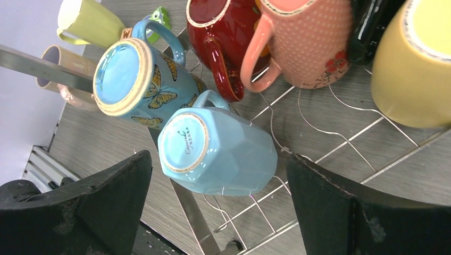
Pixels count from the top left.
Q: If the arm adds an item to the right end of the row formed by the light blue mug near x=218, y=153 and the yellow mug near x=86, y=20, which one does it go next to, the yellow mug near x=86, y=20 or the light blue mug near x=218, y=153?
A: The light blue mug
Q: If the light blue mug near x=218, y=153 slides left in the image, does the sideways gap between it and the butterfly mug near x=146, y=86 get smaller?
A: Yes
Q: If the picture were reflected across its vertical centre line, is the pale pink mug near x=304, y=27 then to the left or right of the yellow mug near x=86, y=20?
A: Left
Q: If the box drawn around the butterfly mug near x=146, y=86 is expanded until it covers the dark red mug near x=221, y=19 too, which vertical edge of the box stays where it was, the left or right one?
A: Left
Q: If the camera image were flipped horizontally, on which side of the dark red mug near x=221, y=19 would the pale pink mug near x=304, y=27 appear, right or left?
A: Left
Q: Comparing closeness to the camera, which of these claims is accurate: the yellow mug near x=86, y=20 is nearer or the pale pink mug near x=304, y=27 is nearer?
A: The pale pink mug is nearer
